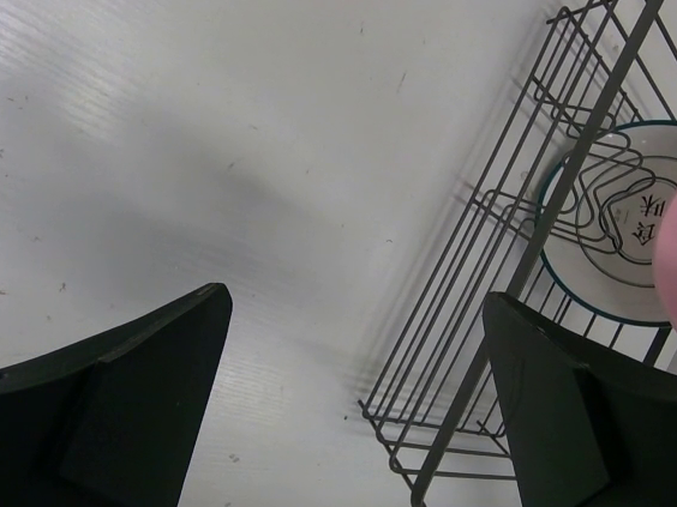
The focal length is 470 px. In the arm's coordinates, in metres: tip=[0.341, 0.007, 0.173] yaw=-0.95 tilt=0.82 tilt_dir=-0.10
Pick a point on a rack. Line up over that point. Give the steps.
Rack: pixel (430, 412)
Spot straight below the gripper: (205, 205)
Offset right in the picture ≈ 0.190 m
Offset up in the picture ≈ -0.224 m
Picture right, in the arm's axes = (cos(yaw), sin(yaw)) = (cos(-0.95), sin(-0.95)) = (0.582, -0.813)
Picture up, in the arm's axes = (-sin(yaw), cos(yaw)) = (0.813, 0.582)
Move = offset right · picture right + offset up · picture up = 0.190 · (0.582, -0.813) + (-0.224) · (0.813, 0.582) = (-0.072, -0.285) m
Goal = tip + move = (0.341, 0.007) + (-0.072, -0.285) = (0.269, -0.278) m
Distance to move = √((-0.072)² + (-0.285)²) = 0.294 m
Lined up before moving (within 0.02 m)? 0.294 ≥ 0.02, so no
